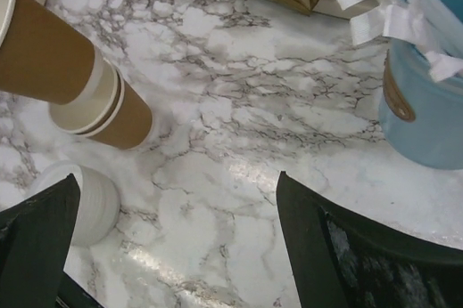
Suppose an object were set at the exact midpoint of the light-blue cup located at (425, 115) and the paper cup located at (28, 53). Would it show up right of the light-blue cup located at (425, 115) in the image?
no
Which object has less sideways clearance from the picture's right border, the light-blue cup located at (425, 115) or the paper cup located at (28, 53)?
the light-blue cup
